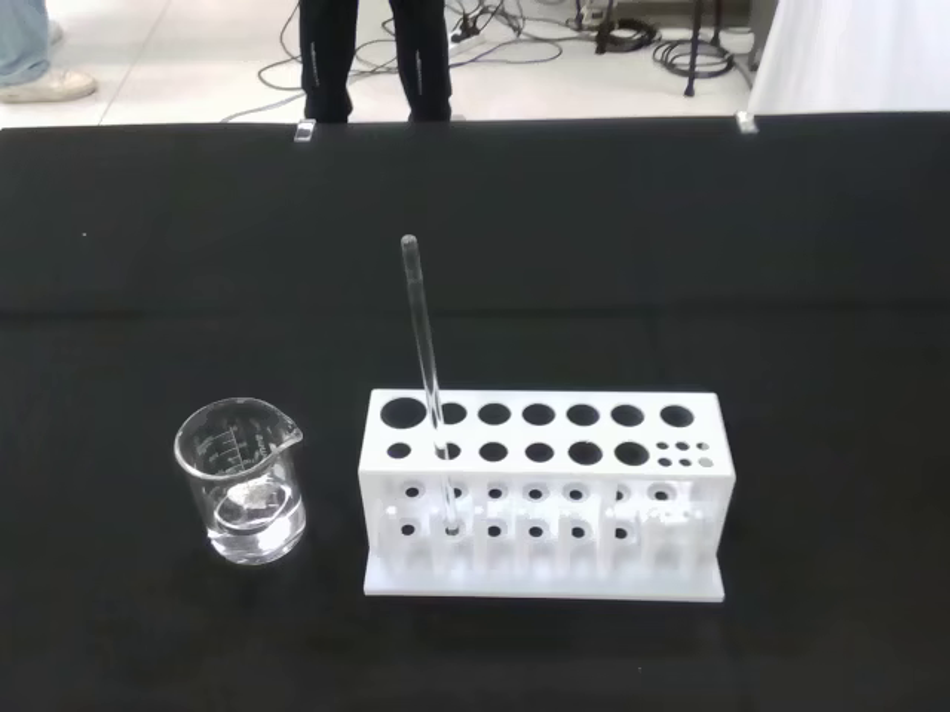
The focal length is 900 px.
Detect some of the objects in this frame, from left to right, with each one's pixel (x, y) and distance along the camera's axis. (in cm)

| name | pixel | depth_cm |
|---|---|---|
| glass beaker | [235, 456] | 61.3 |
| white test tube rack | [541, 494] | 55.7 |
| black cable | [646, 33] | 288.5 |
| black cable | [714, 61] | 275.1 |

